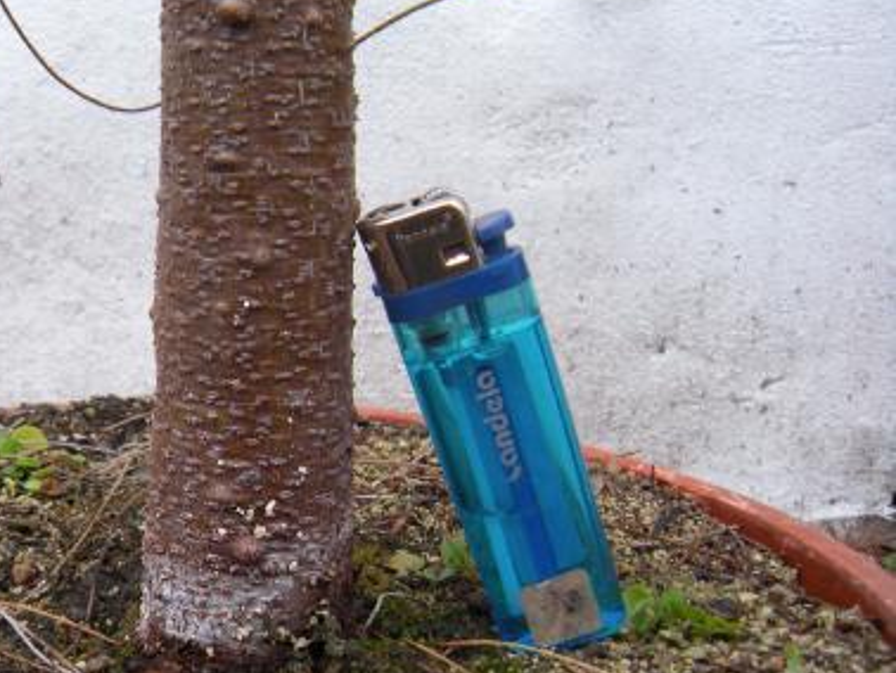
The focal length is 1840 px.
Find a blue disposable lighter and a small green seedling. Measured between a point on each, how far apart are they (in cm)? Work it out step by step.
Blue disposable lighter: pixel (496, 418), depth ≈ 31.2 cm
Small green seedling: pixel (674, 617), depth ≈ 33.0 cm
Offset in the image plane ≈ 5.0 cm
Depth offset = 33.0 - 31.2 = 1.8 cm
Straight-line distance = √(offset in the image plane² + depth offset²) = √(5.0² + 1.8²) = 5.3 cm
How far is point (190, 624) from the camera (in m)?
0.322
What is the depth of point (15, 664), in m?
0.332
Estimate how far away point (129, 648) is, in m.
0.331
